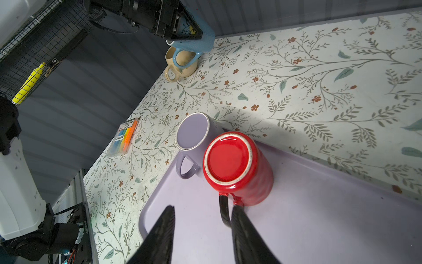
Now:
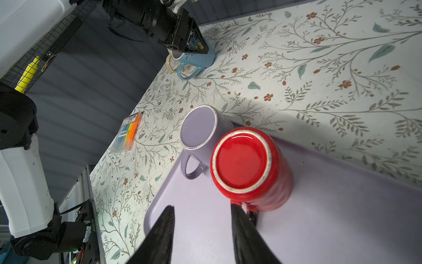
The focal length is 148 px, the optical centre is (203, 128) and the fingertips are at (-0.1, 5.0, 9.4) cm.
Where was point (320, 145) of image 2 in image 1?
[296, 149]
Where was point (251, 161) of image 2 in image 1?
[236, 159]
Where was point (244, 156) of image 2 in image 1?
[231, 155]
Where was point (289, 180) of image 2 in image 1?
[269, 177]
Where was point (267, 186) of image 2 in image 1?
[249, 178]
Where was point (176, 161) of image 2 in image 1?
[171, 163]
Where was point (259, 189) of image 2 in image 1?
[242, 181]
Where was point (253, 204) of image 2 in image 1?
[238, 195]
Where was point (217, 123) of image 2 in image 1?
[210, 128]
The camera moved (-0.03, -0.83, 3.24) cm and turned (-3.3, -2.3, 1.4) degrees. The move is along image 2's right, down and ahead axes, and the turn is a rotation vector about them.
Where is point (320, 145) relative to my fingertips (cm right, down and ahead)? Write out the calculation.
In image 1: (296, 149)
Lens distortion: small
Without the rotation = (296, 149) rotated by (3.3, 2.3, -1.4) degrees = (304, 138)
Disparity in x = 304 - 320 = -16 px
Pixels from centre = 304 - 203 = 101 px
Depth = (focal length × move right - pixels from centre × move ahead) / disparity = (148 × (-0.03) - 101 × 3.24) / (-16) = (-4.44 - 327.24) / (-16) = -331.68 / (-16) = 20.7 cm
Right of the camera ≈ 16.5 cm
Down from the camera ≈ 2.2 cm
From the fingertips = (right, down, depth) - fingertips = (16.5, 2.2, 20.7) - (-0.1, 5.0, 9.4) = (16.6, -2.8, 11.3) cm
Between the fingers? no
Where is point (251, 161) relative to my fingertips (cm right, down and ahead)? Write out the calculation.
In image 1: (236, 159)
Lens distortion: small, but non-square pixels can throw off triangulation
Depth by eye ≈ 16.1 cm
Right of the camera ≈ 5.2 cm
Down from the camera ≈ 3.4 cm
From the fingertips = (right, down, depth) - fingertips = (5.2, 3.4, 16.1) - (-0.1, 5.0, 9.4) = (5.3, -1.6, 6.7) cm
Between the fingers? no
